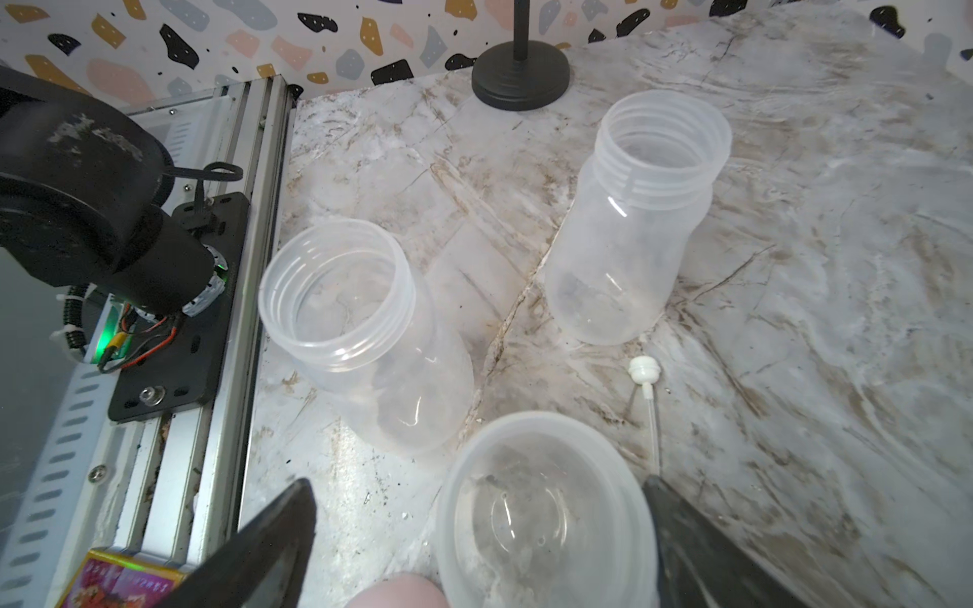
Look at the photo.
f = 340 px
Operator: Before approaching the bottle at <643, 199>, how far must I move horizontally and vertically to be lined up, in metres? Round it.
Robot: Right by 0.07 metres; up by 0.06 metres
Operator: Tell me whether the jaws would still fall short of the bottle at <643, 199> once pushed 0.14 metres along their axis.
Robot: Nope
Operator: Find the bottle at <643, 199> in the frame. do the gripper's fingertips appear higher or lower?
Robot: Lower
